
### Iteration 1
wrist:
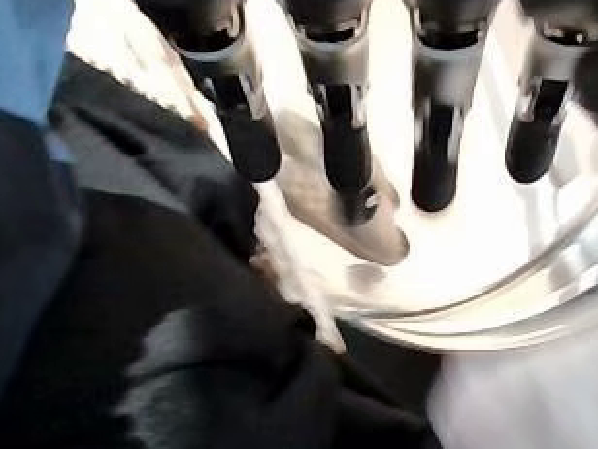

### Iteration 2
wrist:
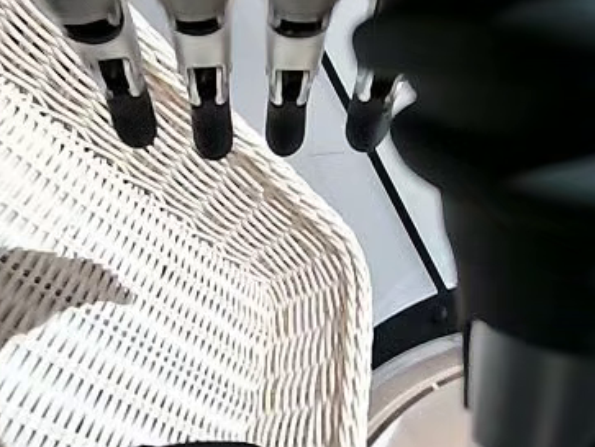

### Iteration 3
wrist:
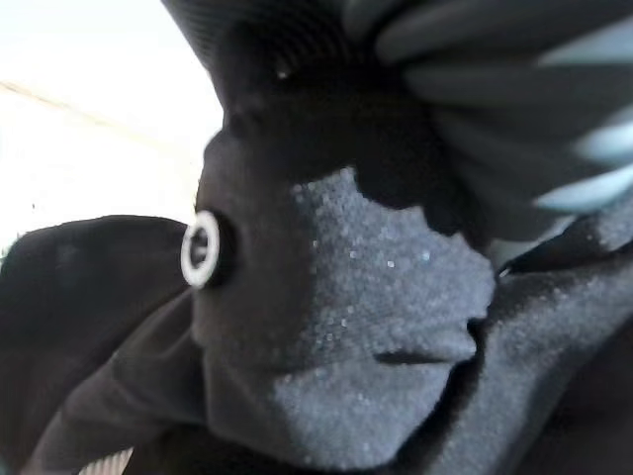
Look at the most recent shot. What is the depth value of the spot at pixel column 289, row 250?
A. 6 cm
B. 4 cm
A
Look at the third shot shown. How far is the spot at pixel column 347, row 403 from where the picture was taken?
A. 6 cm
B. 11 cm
A
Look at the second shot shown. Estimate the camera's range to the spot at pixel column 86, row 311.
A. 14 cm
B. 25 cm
B
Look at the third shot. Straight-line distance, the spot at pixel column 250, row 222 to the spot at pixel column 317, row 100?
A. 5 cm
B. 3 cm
B
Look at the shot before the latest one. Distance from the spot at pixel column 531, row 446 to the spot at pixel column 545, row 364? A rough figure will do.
2 cm
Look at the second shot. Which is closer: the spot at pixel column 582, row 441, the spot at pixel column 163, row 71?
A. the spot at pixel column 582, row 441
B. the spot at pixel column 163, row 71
A
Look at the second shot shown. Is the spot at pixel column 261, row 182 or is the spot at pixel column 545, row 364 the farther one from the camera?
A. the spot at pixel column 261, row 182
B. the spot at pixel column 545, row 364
A
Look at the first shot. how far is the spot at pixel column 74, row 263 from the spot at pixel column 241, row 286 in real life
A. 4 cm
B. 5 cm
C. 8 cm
A
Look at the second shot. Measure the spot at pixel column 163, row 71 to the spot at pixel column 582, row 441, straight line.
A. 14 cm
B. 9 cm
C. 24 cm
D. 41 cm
C
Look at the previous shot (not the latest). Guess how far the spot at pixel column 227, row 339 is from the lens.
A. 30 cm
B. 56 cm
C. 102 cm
A
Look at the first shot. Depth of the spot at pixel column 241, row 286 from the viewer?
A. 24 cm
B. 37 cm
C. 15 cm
C
